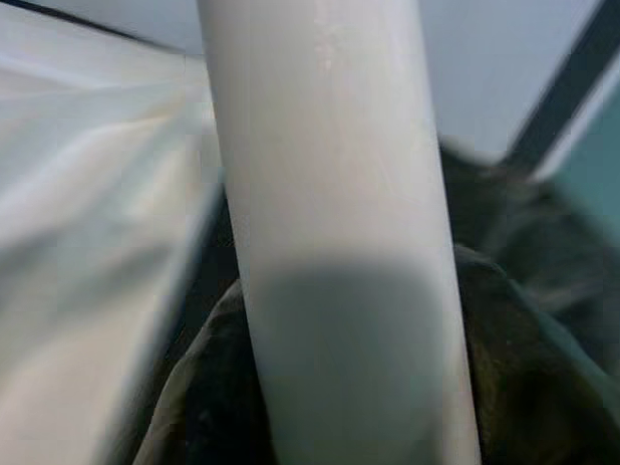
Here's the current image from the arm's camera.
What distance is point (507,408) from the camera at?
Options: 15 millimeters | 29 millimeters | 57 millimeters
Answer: 57 millimeters
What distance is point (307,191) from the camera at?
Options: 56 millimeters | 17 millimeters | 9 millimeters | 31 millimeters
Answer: 56 millimeters
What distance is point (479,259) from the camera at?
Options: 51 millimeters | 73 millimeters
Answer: 73 millimeters
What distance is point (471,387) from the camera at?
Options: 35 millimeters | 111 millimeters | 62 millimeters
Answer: 62 millimeters
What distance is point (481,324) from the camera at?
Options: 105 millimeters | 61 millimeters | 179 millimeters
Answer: 61 millimeters
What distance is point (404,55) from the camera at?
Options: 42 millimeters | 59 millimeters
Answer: 59 millimeters
